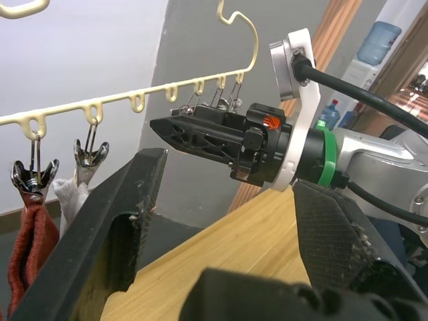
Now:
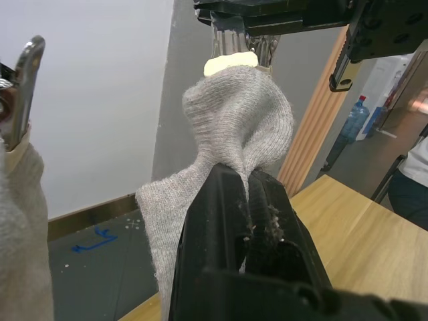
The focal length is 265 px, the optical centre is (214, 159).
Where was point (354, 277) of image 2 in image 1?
[289, 259]
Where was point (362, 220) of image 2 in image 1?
hidden
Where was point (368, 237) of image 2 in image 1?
hidden
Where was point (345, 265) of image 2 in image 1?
[284, 250]
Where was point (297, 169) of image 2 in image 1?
hidden
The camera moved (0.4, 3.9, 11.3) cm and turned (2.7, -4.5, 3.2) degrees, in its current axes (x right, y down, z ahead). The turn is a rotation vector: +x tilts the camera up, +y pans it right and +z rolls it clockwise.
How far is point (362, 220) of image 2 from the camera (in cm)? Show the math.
Match in image 1: hidden, so can't triangulate
Depth by eye ≈ 38.6 cm
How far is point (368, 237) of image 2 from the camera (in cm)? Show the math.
Match in image 1: hidden, so can't triangulate
Depth by eye ≈ 35.7 cm
